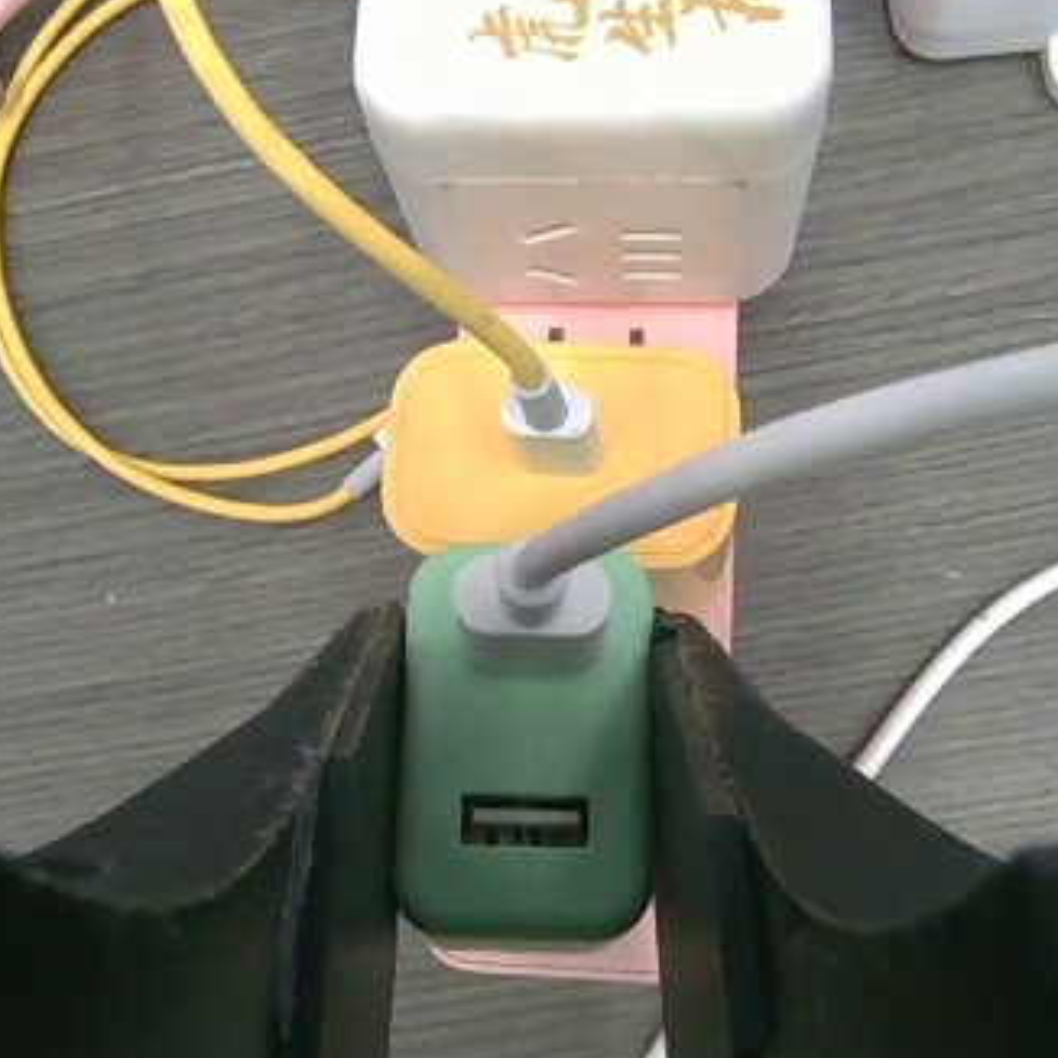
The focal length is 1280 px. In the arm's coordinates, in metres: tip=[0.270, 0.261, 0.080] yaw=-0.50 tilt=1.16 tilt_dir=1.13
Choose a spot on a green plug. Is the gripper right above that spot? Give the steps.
Green plug: at (527, 770)
Going straight down, the gripper lands at: (532, 654)
Error right in the image ≈ 0.003 m
Error up in the image ≈ -0.016 m
Image right, in the arm's axes = (cos(yaw), sin(yaw)) = (cos(-0.50), sin(-0.50)) = (0.878, -0.479)
Image up, in the arm's axes = (-sin(yaw), cos(yaw)) = (0.479, 0.878)
Move = error right * image right + error up * image up = 0.003 * (0.878, -0.479) + (-0.016) * (0.479, 0.878) = (-0.005, -0.015) m
New position = tip + move = (0.270, 0.261) + (-0.005, -0.015) = (0.265, 0.246) m
Distance to move = sqrt((-0.005)^2 + (-0.015)^2) = 0.016 m
Lined up (within 0.02 m)? 0.016 < 0.02, so yes
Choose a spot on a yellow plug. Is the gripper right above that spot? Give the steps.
Yellow plug: at (462, 488)
Going straight down, the gripper lands at: (532, 654)
Error right in the image ≈ -0.008 m
Error up in the image ≈ 0.019 m
Image right, in the arm's axes = (cos(yaw), sin(yaw)) = (cos(-0.50), sin(-0.50)) = (0.878, -0.479)
Image up, in the arm's axes = (-sin(yaw), cos(yaw)) = (0.479, 0.878)
Move = error right * image right + error up * image up = -0.008 * (0.878, -0.479) + 0.019 * (0.479, 0.878) = (0.002, 0.021) m
New position = tip + move = (0.270, 0.261) + (0.002, 0.021) = (0.272, 0.282) m
Distance to move = sqrt(0.002^2 + 0.021^2) = 0.021 m
Lined up (within 0.02 m)? 0.021 >= 0.02, so no
